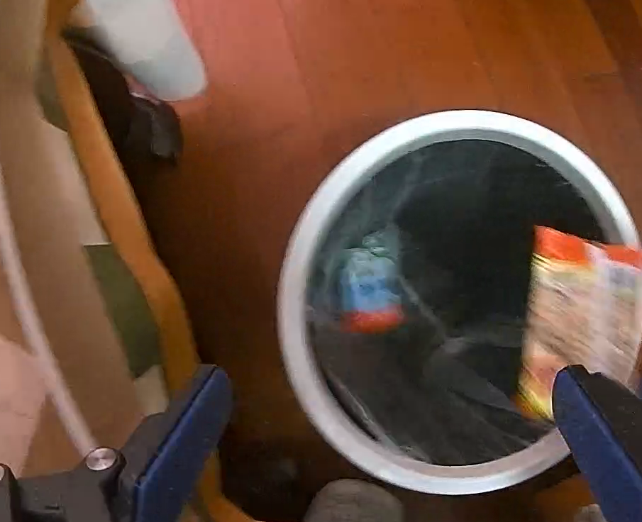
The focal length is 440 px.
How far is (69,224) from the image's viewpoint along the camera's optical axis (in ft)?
0.607

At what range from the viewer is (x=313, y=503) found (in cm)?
49.5

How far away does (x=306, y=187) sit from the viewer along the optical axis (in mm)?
526

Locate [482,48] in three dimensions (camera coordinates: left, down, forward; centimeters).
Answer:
(-21.8, -29.9, 53.0)

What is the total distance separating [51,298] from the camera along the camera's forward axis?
151 millimetres

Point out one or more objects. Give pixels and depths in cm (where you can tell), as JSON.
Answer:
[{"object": "wooden floor", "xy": [457, 0], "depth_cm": 53.1}, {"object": "grey-rimmed bin", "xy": [308, 220], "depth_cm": 25.1}, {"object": "milk carton", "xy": [368, 284]}, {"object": "orange snack packet", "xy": [588, 312]}]

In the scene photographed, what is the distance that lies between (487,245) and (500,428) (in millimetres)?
192

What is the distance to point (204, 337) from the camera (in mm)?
522

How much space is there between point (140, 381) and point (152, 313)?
52mm

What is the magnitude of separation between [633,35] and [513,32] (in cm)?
25.3

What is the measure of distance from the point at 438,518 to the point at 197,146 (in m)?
0.594

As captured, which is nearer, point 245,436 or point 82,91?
point 82,91

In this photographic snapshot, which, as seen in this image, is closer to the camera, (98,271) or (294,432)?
(98,271)

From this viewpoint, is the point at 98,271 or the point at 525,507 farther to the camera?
the point at 525,507

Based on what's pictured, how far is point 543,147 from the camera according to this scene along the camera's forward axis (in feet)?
0.835

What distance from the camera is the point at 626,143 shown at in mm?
529

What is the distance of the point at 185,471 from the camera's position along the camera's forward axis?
8.8 centimetres

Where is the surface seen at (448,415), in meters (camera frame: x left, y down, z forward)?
(-0.100, 0.126, 0.328)
